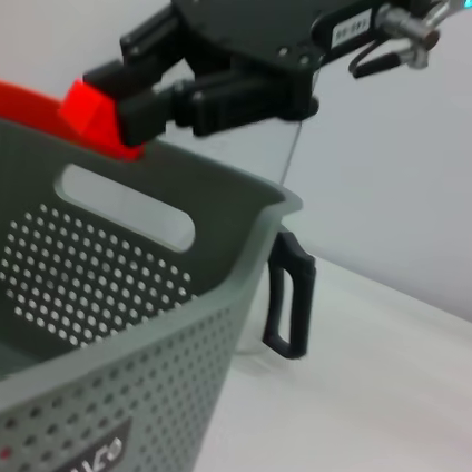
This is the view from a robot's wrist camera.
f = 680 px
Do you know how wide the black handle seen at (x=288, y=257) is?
3.8 centimetres
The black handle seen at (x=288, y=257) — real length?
10.6 centimetres
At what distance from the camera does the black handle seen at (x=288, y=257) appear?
57.2 centimetres
